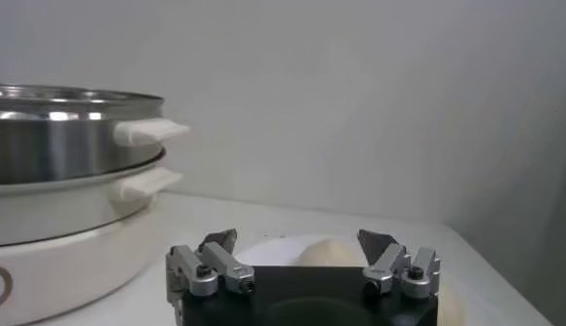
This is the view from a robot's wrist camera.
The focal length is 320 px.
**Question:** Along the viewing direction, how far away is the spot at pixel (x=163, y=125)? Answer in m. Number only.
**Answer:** 0.357

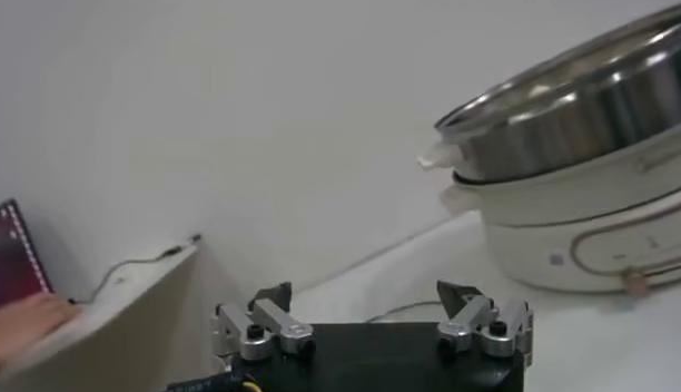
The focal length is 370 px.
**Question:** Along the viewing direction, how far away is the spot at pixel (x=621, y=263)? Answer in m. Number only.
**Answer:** 0.334

